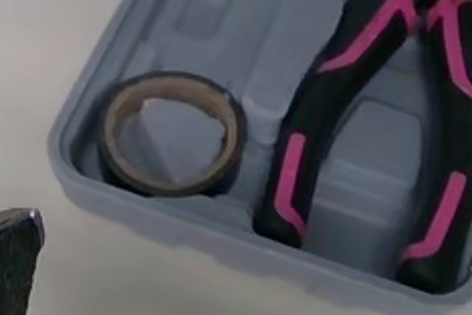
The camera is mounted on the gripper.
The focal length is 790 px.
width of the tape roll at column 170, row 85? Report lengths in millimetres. 41 millimetres
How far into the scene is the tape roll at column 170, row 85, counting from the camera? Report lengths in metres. 0.234 metres
